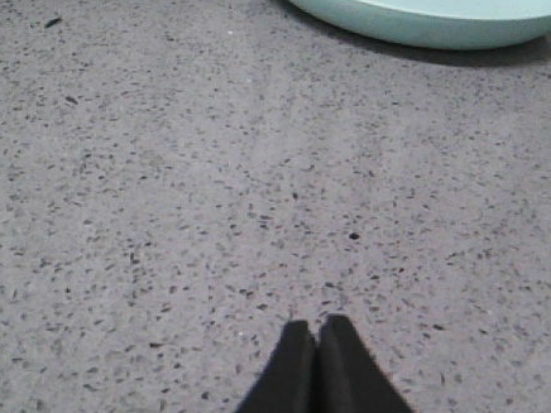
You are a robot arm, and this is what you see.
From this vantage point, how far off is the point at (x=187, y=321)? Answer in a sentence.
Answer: The point at (x=187, y=321) is at a depth of 17.1 cm.
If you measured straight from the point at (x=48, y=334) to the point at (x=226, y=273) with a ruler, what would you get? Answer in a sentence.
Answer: The segment joining the point at (x=48, y=334) and the point at (x=226, y=273) has a length of 5.0 cm.
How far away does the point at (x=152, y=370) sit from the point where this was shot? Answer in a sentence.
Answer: Seen from the camera, the point at (x=152, y=370) lies at a depth of 15.8 cm.
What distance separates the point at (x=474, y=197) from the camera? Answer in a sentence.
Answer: Measured from the camera, the point at (x=474, y=197) is 22.5 cm away.
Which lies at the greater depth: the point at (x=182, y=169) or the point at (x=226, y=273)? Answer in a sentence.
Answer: Out of the point at (x=182, y=169) and the point at (x=226, y=273), the one further from the camera is the point at (x=182, y=169).
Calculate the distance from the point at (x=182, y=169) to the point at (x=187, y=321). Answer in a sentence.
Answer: The real-world distance between the point at (x=182, y=169) and the point at (x=187, y=321) is approximately 6.9 cm.
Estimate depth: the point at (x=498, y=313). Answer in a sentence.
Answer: From where the picture was taken, the point at (x=498, y=313) is about 18.1 cm away.
